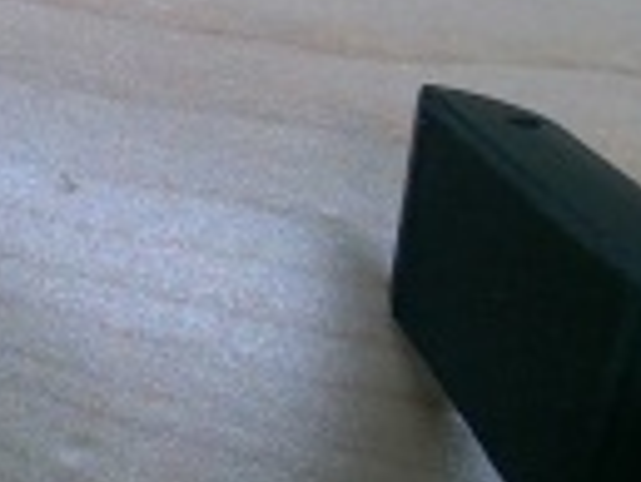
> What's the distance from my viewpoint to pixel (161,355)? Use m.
0.105 meters.
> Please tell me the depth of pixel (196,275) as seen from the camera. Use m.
0.109 meters.
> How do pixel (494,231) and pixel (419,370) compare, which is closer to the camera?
Pixel (494,231).
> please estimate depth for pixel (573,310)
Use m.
0.078 meters.
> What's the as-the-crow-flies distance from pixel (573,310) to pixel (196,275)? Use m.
0.042 meters.
